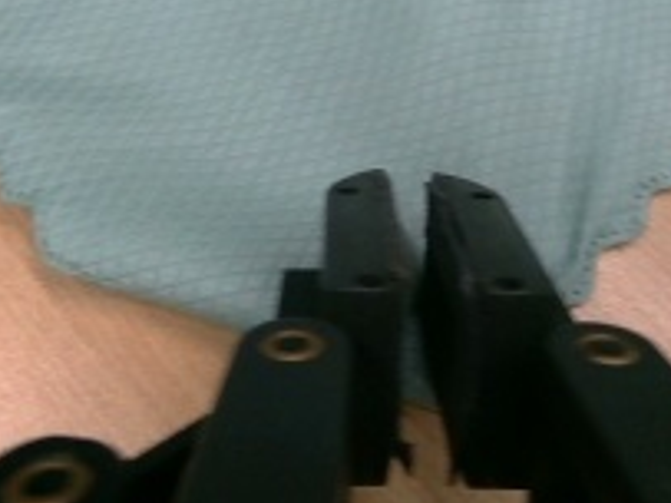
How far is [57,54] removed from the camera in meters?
0.128

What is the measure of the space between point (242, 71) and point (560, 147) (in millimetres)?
57

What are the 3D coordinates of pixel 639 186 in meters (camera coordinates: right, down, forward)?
(0.051, -0.011, 0.119)

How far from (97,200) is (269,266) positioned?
37 mm

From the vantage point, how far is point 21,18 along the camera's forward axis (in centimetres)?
13.0

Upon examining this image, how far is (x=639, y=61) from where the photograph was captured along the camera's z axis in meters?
0.127

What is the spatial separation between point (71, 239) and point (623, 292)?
0.088m

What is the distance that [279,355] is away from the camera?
0.069 meters

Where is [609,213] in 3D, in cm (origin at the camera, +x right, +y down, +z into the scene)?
(4.6, -0.6, 11.8)

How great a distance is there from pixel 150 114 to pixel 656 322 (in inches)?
3.54

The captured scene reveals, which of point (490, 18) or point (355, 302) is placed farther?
point (490, 18)

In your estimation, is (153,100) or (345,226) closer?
(345,226)

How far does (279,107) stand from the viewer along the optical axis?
4.89 inches

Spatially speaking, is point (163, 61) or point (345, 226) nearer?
point (345, 226)

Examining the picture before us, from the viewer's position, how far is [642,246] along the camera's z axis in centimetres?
11.6

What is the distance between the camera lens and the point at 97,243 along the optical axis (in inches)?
4.53

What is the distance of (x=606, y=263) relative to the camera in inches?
4.54

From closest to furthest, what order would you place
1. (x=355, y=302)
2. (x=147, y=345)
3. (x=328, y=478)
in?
(x=328, y=478)
(x=355, y=302)
(x=147, y=345)

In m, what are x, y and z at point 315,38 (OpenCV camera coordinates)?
(-0.004, -0.039, 0.129)

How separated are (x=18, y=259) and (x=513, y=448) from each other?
8.2cm

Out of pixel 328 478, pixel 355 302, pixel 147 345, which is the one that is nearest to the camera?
pixel 328 478

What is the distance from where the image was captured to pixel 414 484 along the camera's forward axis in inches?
4.10

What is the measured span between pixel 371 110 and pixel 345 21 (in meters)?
0.019
